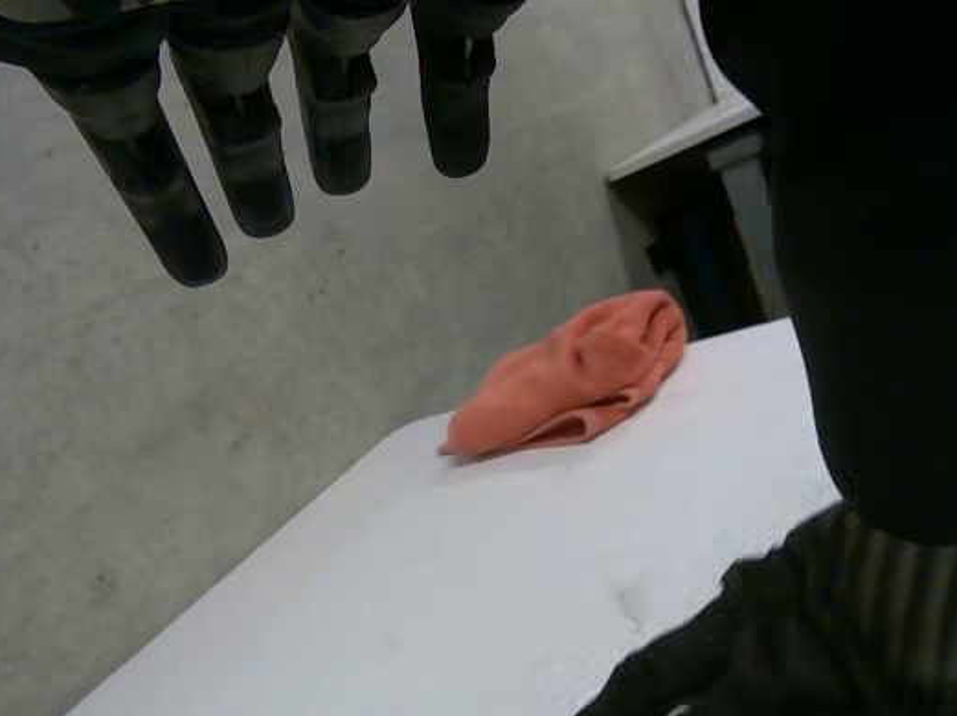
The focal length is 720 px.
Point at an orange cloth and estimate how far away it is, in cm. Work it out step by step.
Pixel: (570, 377)
Opposite edges: (449, 454), (685, 318)
Size in the image = sqrt((685 - 449)^2 + (454 - 318)^2) = 272 px
Real size: about 25.8 cm
Distance = focal length * real size / size in the image = 720 * 25.8 / 272 = 68.3 cm
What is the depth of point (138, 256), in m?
0.753
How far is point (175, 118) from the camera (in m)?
0.807
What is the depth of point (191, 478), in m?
0.760
